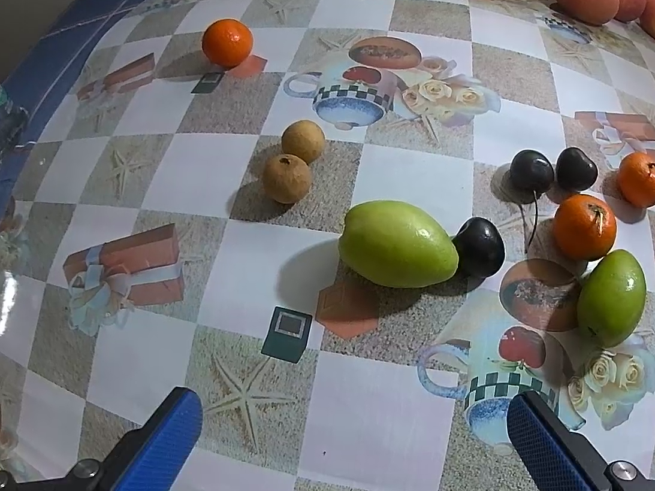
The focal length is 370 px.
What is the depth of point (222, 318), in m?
0.18
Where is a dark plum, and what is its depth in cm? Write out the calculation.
Location: (479, 248)
Endpoints: (472, 217), (485, 276)
Span in the image = √((485 − 472)² + (276 − 217)²) = 60 px
Actual span ≈ 2.9 cm
Distance from the camera = focal length × actual span / span in the image = 370 × 2.9 / 60 = 17.9 cm
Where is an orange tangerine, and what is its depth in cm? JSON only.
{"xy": [583, 227], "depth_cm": 15.7}
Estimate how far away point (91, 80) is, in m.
0.26
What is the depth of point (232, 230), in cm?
19.5
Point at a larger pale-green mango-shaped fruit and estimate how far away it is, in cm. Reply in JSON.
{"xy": [397, 252], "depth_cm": 15.3}
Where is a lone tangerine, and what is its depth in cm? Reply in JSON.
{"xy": [227, 42], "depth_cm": 21.3}
